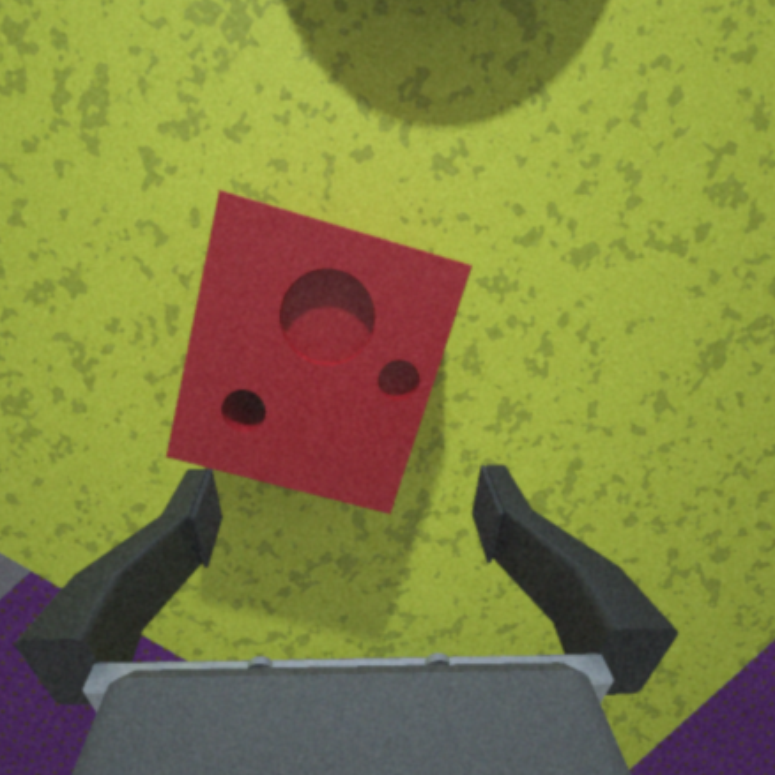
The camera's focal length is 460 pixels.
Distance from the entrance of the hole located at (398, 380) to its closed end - 0.9 centimeters
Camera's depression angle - 77°
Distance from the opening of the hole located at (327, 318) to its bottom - 0.8 centimeters
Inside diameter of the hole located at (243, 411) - 1.8 centimeters
